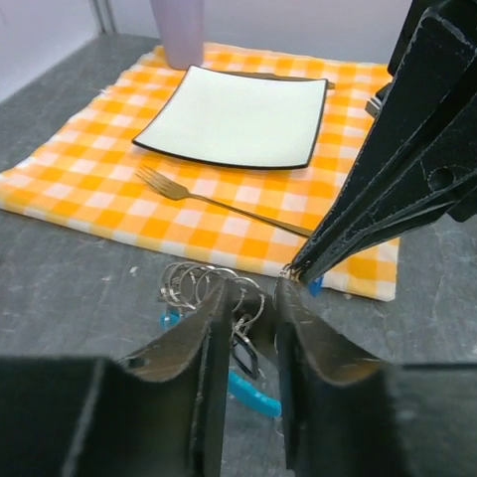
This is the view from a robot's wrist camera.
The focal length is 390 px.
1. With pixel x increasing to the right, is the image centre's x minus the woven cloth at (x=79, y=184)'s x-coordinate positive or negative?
Positive.
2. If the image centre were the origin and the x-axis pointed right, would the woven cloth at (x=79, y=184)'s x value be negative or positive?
Negative.
